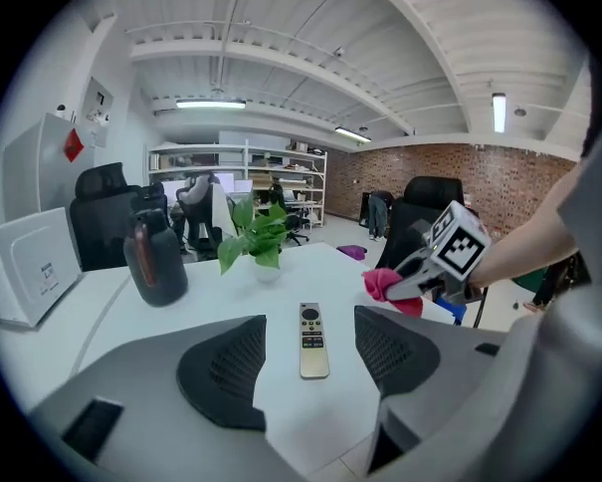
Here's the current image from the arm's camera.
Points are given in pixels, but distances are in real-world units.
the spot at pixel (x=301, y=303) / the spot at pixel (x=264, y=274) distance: 0.133 metres
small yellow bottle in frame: false
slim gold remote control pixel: (x=312, y=340)
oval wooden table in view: false
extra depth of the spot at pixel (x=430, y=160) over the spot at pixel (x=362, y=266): 2.200 metres
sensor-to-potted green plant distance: 0.383 metres
